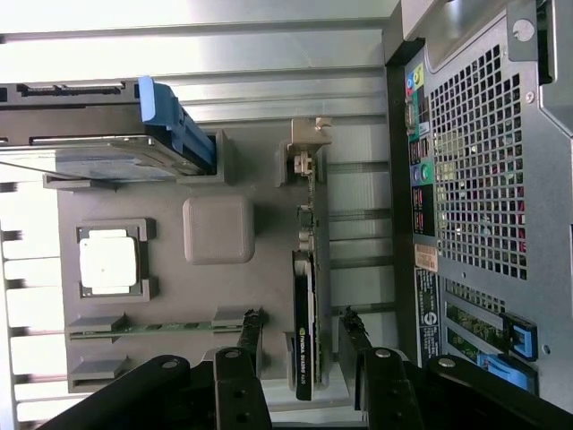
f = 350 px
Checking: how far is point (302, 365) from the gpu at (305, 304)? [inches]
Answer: 1.5 inches
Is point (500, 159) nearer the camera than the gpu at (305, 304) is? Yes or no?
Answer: yes
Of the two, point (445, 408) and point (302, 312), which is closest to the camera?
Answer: point (445, 408)
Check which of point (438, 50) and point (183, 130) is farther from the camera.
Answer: point (438, 50)
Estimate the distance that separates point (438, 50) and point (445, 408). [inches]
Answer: 8.5 inches
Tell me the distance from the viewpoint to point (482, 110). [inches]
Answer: 7.2 inches
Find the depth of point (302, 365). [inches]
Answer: 8.6 inches
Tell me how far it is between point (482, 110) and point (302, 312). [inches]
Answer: 5.9 inches
